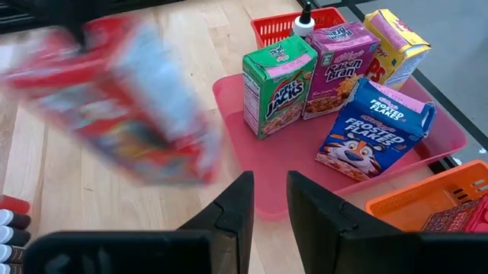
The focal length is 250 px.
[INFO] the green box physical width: 0.080 m
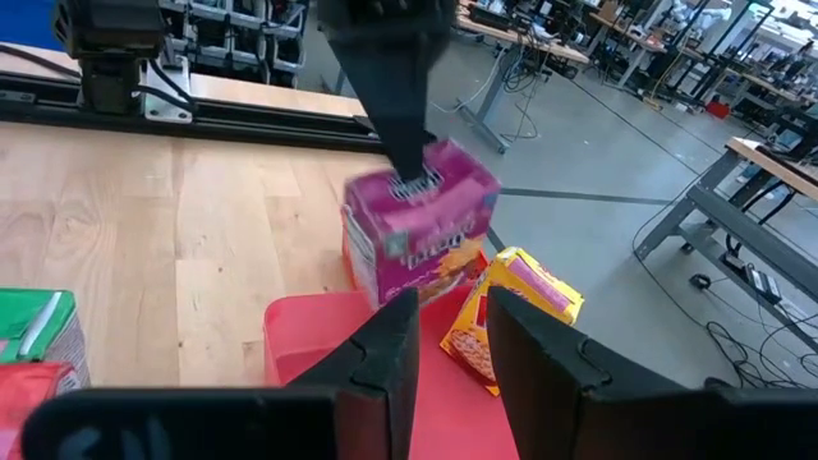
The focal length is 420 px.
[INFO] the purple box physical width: 0.087 m
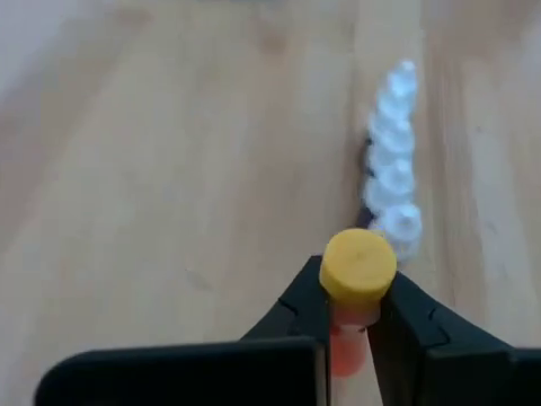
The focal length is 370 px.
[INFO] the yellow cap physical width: 0.016 m
